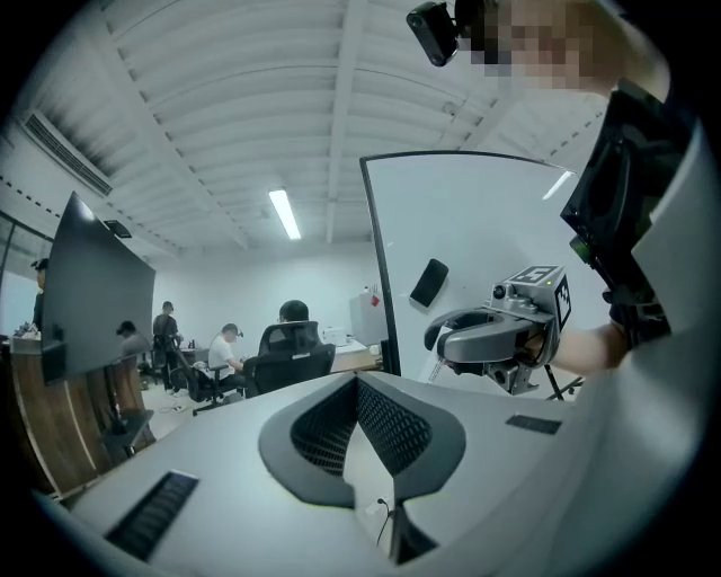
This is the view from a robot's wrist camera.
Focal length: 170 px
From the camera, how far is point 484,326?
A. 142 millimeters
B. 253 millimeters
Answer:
A. 142 millimeters
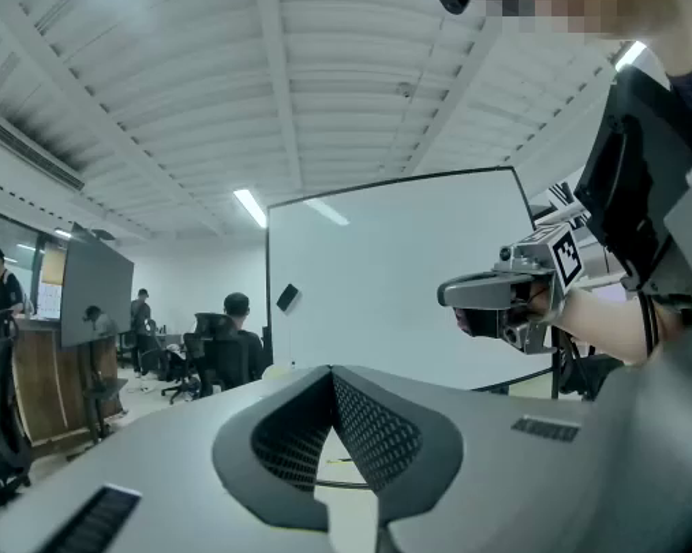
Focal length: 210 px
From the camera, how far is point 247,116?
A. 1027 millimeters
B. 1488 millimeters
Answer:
B. 1488 millimeters
